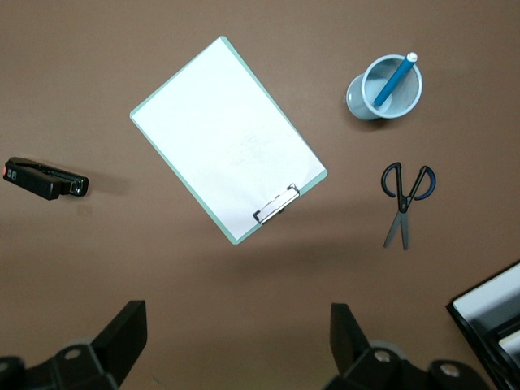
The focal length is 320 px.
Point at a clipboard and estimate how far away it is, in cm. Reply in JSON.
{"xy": [217, 127], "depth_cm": 56.6}
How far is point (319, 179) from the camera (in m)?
0.573
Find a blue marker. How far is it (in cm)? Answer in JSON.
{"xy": [407, 64], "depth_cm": 43.9}
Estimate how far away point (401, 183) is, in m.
0.568
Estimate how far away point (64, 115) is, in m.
0.570
